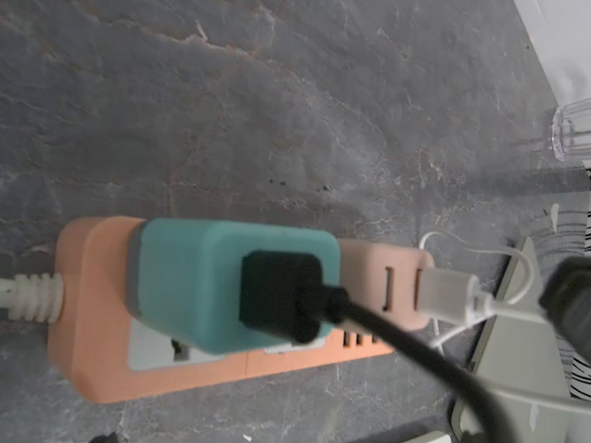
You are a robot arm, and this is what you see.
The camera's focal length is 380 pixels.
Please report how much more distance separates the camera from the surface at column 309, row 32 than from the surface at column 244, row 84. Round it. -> Roughly 1 inch.
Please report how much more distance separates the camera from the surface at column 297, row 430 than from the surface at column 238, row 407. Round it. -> Roughly 1 inch.
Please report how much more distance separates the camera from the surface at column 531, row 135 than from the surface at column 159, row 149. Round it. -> Roughly 12 inches.
